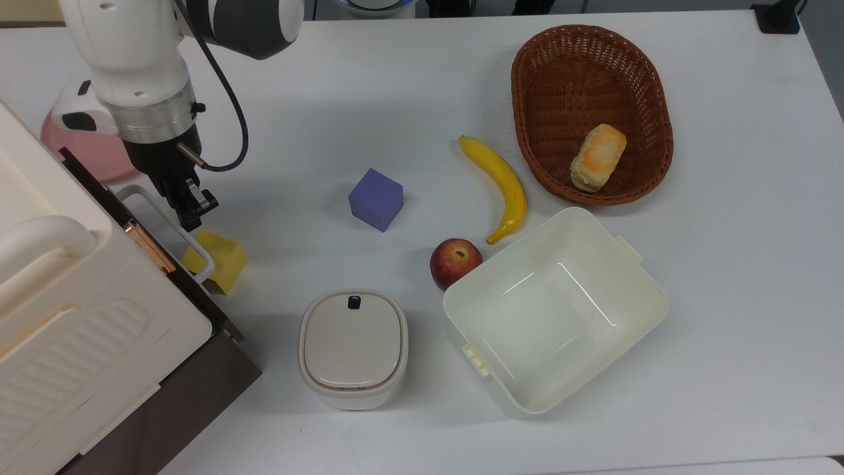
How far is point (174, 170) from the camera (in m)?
0.619
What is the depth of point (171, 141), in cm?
59.6
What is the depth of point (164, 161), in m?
0.605
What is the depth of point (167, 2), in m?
0.504
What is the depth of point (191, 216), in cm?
67.2
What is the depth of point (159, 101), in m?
0.542
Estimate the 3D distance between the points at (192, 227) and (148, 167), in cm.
13.4
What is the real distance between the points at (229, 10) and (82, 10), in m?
0.117
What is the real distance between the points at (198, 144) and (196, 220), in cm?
12.9
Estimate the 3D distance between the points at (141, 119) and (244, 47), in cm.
11.7
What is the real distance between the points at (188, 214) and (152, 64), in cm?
21.1
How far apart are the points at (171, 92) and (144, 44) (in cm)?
5.8
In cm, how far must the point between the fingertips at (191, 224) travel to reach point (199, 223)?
1.8
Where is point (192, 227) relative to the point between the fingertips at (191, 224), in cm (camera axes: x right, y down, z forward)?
0.9, 0.4, -1.8
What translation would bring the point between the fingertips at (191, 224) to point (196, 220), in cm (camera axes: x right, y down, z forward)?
1.3, -0.4, -1.9
